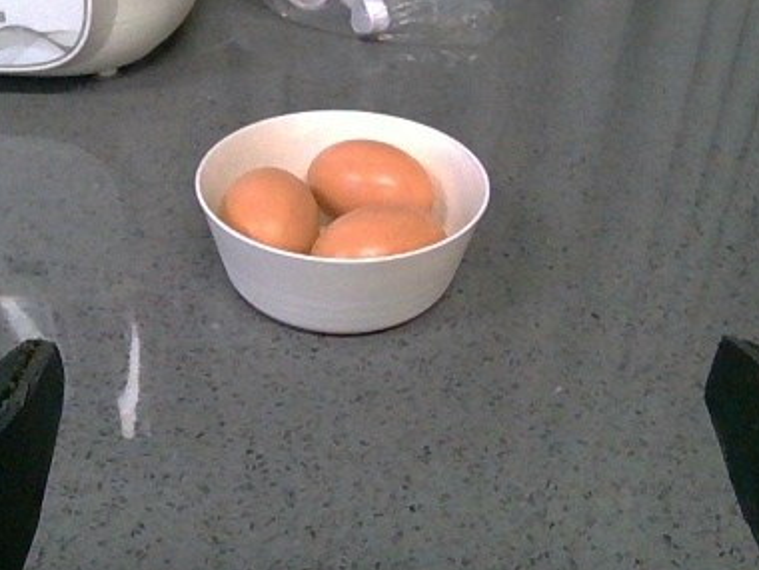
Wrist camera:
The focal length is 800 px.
Question: How big is the sideways gap from the hand to the egg at column 380, row 229, and which way? I need it in centimeters. Count right as positive.
Answer: 1.9

Question: How far apart are the jaw tips and the white bowl at column 328, row 295? I need it in centimeters.
Answer: 18.9

